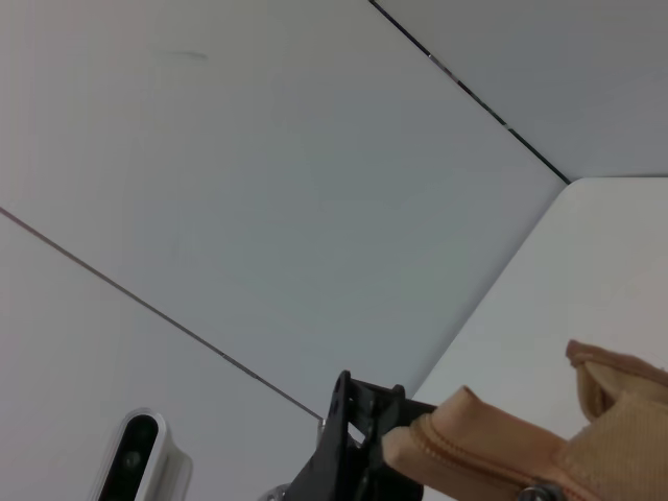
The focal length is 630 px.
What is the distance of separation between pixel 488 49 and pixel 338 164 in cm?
19.3

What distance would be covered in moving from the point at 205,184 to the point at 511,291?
1.165 ft

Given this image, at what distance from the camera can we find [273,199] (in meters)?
0.680

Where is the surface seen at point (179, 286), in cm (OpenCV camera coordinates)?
(-17.0, 3.6, 66.2)

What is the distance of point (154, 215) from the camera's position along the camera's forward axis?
648 millimetres

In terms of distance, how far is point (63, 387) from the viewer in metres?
0.642

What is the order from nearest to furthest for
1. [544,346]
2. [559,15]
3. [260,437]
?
[559,15], [544,346], [260,437]

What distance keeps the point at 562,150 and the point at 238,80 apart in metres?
0.361

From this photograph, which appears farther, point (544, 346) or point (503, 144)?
point (503, 144)

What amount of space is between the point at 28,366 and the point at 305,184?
0.334 meters

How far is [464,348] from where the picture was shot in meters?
0.715

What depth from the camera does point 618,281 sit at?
22.42 inches

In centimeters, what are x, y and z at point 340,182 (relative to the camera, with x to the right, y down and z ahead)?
(0.0, -7.7, 69.8)

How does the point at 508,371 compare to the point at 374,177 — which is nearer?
the point at 508,371

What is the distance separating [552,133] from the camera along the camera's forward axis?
0.684 meters

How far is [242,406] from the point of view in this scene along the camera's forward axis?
69.3 cm

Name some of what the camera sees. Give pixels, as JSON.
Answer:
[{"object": "bag", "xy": [470, 444]}]

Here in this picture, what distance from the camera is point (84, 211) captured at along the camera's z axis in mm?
630
